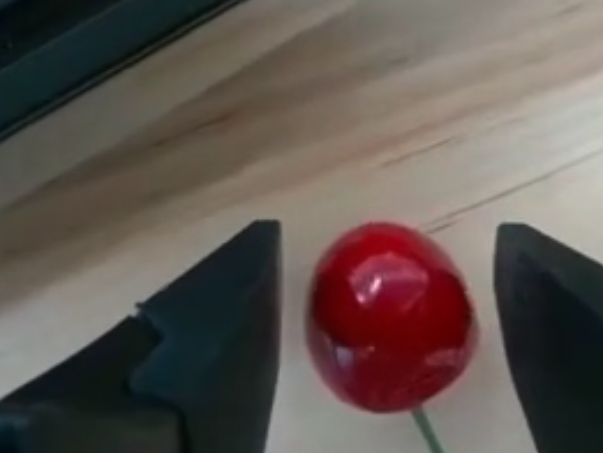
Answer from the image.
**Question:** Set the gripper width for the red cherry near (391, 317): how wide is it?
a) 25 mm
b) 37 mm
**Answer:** a

